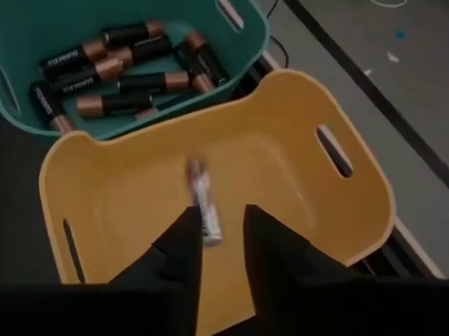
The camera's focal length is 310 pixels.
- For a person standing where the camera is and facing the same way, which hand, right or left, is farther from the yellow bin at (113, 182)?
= right
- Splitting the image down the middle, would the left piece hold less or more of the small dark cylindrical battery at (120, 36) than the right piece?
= more
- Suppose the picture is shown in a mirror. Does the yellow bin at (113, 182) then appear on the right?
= yes
